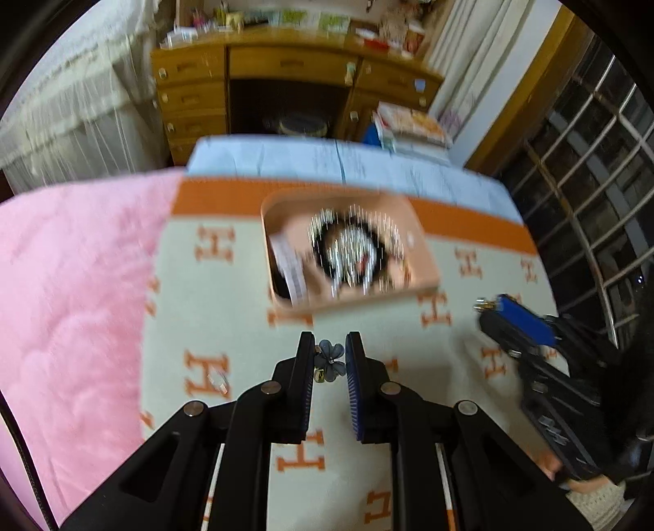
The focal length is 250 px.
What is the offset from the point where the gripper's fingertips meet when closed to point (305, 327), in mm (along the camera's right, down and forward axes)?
(-21, 17, 123)

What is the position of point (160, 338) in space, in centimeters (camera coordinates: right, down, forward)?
(-17.3, 6.4, 21.7)

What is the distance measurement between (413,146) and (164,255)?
81.4cm

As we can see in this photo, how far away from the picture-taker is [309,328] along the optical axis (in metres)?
0.254

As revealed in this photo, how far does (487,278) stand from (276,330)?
31.3 centimetres

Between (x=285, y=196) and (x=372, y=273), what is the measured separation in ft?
0.419

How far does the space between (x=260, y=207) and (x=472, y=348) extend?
1.081 ft

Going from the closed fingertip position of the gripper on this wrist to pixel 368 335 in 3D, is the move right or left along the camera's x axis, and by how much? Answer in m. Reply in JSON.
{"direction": "right", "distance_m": 0.046}

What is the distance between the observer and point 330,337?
25.4 centimetres

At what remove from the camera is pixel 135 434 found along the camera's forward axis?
25.2 cm

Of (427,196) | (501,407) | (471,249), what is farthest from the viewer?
(427,196)

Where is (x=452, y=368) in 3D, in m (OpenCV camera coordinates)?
(0.152, 0.109, 0.260)

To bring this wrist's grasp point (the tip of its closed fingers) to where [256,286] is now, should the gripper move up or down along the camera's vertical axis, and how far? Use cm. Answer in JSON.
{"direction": "up", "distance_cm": 2.6}

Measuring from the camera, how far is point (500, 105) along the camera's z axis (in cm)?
60.0

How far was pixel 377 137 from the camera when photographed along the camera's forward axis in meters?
0.780

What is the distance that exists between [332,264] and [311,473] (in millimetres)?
222

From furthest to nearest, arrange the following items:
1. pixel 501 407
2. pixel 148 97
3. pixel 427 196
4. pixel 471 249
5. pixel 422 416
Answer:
pixel 148 97 > pixel 427 196 > pixel 471 249 > pixel 501 407 > pixel 422 416

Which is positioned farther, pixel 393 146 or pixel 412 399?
pixel 393 146

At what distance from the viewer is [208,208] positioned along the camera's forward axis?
0.294 m

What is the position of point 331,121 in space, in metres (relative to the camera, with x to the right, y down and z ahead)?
(0.032, -0.804, 1.118)

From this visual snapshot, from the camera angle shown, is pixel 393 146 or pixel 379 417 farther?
pixel 393 146

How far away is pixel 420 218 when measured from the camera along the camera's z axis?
0.352 metres

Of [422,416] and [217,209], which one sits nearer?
[422,416]

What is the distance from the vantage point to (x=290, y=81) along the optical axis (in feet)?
2.696

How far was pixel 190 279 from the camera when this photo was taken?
9.88 inches

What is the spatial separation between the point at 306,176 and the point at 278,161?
53 millimetres

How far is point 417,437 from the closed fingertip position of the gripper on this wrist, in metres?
0.081
